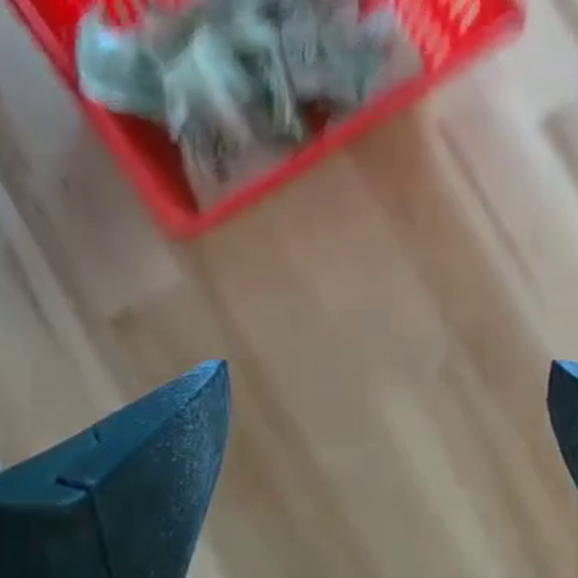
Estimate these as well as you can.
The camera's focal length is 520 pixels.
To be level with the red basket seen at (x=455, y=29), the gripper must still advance 13.9 centimeters.
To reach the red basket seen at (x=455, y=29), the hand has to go right.
